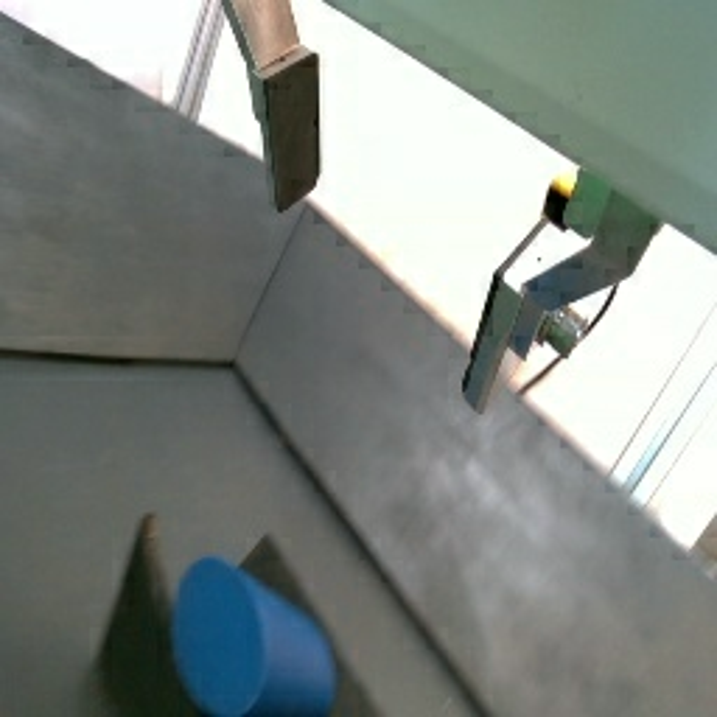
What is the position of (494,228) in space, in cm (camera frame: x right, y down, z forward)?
(18.7, -13.0, 56.8)

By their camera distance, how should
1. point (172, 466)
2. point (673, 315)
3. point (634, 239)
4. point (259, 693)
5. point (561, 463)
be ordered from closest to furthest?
point (634, 239) → point (259, 693) → point (172, 466) → point (561, 463) → point (673, 315)

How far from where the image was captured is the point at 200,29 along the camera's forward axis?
891 mm

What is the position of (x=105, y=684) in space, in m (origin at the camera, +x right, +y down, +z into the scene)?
(-0.124, 0.122, 0.219)

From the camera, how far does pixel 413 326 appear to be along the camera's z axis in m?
0.508

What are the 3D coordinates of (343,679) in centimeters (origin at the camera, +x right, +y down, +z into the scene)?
(-0.4, 13.9, 25.4)

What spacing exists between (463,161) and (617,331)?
0.254 meters

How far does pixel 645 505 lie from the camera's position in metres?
0.437

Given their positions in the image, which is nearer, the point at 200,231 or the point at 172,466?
the point at 172,466

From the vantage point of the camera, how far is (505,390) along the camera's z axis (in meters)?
0.461

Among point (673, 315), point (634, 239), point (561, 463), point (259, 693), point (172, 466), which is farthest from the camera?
point (673, 315)

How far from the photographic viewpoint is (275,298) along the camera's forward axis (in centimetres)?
54.3

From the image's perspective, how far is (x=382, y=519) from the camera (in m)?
0.406

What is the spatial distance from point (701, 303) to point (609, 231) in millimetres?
484

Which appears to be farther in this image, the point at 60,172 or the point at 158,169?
the point at 158,169

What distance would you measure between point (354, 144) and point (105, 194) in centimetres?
39.2

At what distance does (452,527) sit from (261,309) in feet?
0.959

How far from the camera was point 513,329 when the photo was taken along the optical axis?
0.109 metres

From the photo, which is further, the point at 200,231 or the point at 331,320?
the point at 331,320

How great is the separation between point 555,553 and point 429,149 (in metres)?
0.430

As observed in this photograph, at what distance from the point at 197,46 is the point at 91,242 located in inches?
25.86

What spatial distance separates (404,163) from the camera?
2.094 feet

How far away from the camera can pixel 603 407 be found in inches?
19.62
